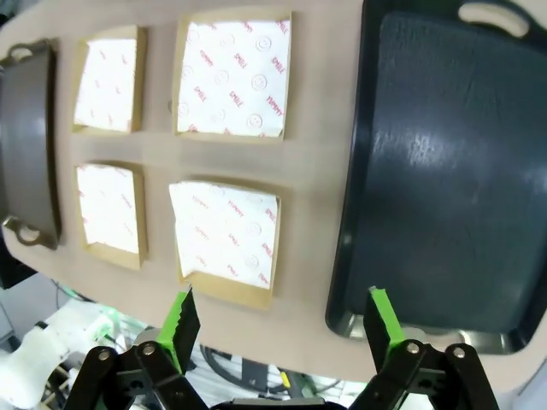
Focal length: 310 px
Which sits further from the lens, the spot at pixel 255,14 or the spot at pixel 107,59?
Ranking the spot at pixel 107,59 and the spot at pixel 255,14 by depth, the farther comes out as the spot at pixel 107,59.

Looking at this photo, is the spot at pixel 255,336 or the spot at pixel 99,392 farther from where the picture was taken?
Ranking the spot at pixel 255,336 and the spot at pixel 99,392 by depth, the farther comes out as the spot at pixel 255,336.

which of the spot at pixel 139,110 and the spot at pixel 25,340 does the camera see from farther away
Of the spot at pixel 139,110 and the spot at pixel 25,340, the one farther from the camera is the spot at pixel 25,340.

